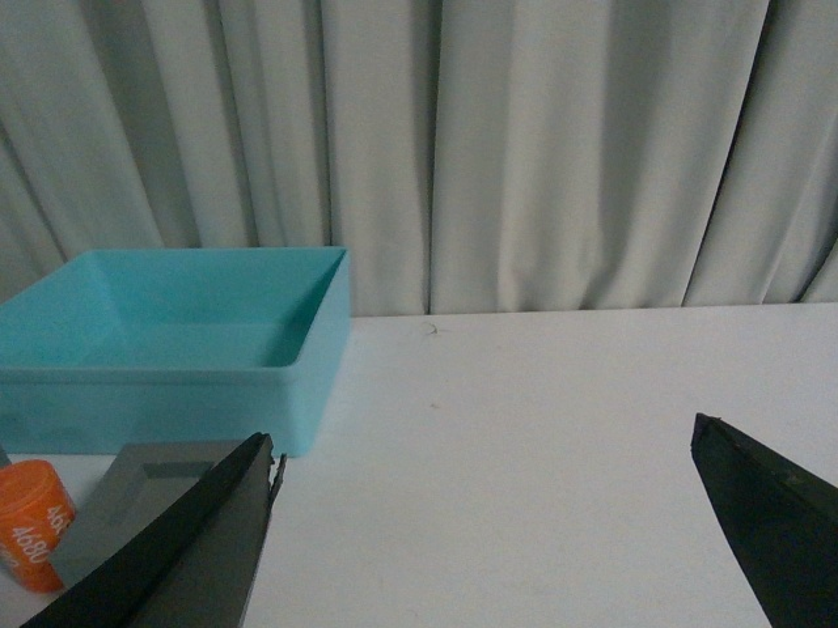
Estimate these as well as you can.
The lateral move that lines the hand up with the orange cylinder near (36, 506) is 24.8 centimeters to the left.
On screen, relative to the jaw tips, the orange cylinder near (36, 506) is lower.
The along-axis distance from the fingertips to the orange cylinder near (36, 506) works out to 14.4 centimeters.
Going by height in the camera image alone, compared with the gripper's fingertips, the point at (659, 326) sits higher.
